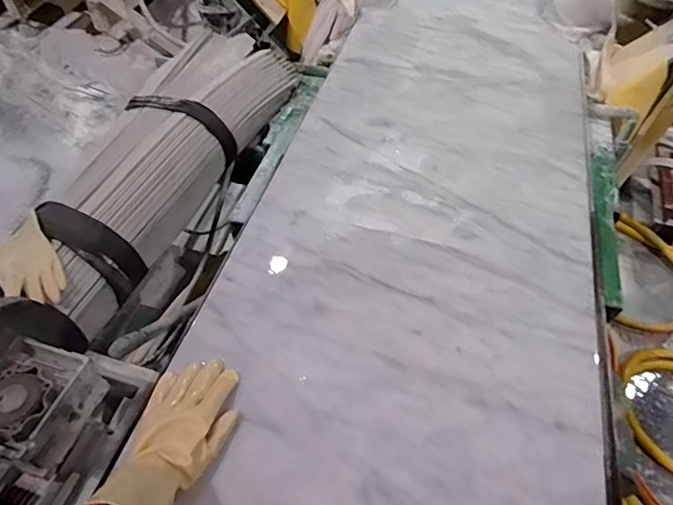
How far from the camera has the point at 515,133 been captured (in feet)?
3.441

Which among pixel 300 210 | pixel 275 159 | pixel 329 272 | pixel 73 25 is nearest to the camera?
pixel 329 272

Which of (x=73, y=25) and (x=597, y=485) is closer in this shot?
(x=597, y=485)

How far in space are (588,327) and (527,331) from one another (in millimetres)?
95

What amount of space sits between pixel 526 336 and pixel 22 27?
94.11 inches

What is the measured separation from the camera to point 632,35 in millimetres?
1315

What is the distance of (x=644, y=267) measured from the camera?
5.789 feet

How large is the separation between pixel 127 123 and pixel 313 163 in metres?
0.447

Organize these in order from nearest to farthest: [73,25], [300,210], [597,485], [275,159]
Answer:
[597,485] < [300,210] < [275,159] < [73,25]

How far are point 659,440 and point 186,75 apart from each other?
1639 millimetres

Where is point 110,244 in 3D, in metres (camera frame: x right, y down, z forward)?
(-0.435, -0.015, 0.913)

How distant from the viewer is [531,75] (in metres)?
1.208

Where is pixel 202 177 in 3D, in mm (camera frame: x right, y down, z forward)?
(-295, -164, 1059)

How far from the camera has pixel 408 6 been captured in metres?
1.398

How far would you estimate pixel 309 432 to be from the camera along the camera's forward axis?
635mm

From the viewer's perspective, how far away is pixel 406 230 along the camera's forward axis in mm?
873

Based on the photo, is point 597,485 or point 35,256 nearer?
point 597,485

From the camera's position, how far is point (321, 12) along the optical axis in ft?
4.470

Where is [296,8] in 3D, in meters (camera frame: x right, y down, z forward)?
(-0.112, -0.674, 1.349)

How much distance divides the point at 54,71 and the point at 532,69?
6.234 ft

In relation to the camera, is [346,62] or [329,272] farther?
[346,62]

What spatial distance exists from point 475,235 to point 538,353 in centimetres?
23.5

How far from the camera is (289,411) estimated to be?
25.75 inches
